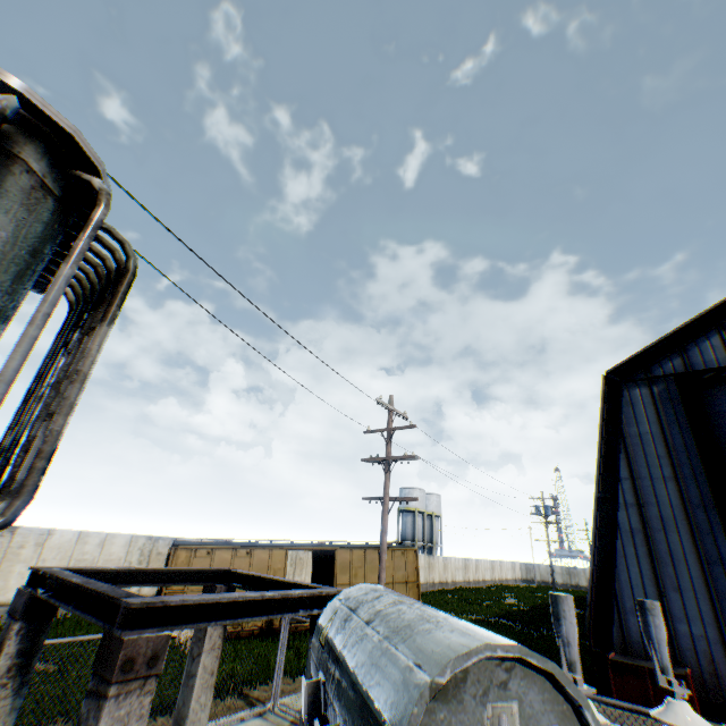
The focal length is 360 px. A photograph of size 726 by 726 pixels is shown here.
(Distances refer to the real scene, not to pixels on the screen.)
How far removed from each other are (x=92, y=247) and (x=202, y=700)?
5575 millimetres

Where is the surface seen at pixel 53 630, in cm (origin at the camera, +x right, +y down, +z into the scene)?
(-1234, 1067, 1449)

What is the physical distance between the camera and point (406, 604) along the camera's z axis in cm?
196

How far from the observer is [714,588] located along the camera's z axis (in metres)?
11.4

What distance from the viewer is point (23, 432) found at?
306 cm

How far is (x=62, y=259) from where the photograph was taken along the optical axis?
3.55 meters

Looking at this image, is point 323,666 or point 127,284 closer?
point 323,666

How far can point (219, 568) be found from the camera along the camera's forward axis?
523cm

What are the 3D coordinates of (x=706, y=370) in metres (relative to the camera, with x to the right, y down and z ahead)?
(12.94, 0.28, 13.69)

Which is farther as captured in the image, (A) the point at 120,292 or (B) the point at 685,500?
(B) the point at 685,500

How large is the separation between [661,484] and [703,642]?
4638mm

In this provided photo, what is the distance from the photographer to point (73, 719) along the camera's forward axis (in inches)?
341

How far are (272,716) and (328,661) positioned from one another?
1064 cm

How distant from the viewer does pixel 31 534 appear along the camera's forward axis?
16.1 meters

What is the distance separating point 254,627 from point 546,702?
1857 centimetres

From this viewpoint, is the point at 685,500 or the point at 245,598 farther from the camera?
the point at 685,500

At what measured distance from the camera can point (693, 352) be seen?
1420 centimetres

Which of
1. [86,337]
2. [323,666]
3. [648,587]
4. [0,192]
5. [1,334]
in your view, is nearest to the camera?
[323,666]

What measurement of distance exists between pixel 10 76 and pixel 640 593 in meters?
18.2

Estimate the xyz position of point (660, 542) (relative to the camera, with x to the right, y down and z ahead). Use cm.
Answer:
(1031, 623, 1257)

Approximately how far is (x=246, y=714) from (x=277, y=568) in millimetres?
8399

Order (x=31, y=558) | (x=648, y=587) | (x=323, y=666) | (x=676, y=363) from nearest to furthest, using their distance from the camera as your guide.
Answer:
(x=323, y=666)
(x=648, y=587)
(x=676, y=363)
(x=31, y=558)

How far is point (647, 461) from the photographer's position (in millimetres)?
13688
